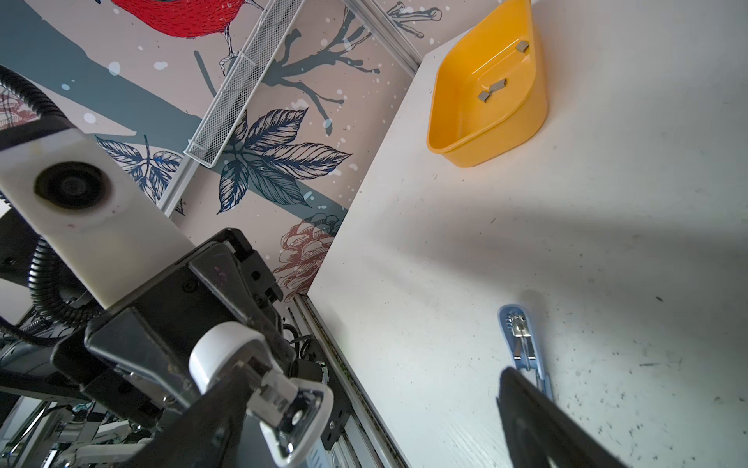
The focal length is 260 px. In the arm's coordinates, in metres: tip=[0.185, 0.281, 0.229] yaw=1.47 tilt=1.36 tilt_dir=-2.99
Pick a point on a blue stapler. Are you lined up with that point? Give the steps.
Blue stapler: pixel (522, 340)
Going straight down, the gripper lands at: (589, 443)
Gap right in the image ~ -0.011 m
Gap up in the image ~ 0.070 m
Image right, in the arm's axes = (cos(yaw), sin(yaw)) = (cos(1.47), sin(1.47)) = (0.101, 0.995)
Image up, in the arm's axes = (-sin(yaw), cos(yaw)) = (-0.995, 0.101)
Move = gap right * image right + gap up * image up = -0.011 * (0.101, 0.995) + 0.070 * (-0.995, 0.101) = (-0.071, -0.004) m
Target = tip + move = (0.185, 0.281) + (-0.071, -0.004) = (0.114, 0.277) m
Length of the move = sqrt((-0.071)**2 + (-0.004)**2) = 0.071 m
Lined up (within 0.02 m)? 0.071 >= 0.02, so no
